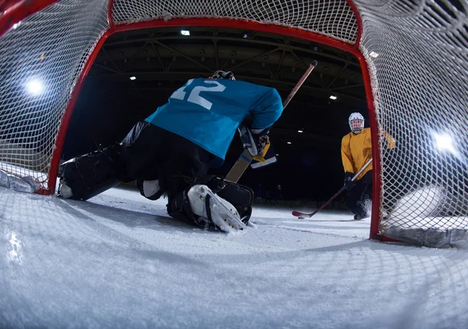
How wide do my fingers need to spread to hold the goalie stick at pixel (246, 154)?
0.3 feet
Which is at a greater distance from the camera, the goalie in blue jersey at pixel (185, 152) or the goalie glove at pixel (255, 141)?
The goalie glove
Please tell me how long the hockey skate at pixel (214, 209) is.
1.0 feet
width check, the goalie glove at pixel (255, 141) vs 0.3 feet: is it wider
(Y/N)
Y
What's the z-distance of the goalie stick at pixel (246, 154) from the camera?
8.2 feet
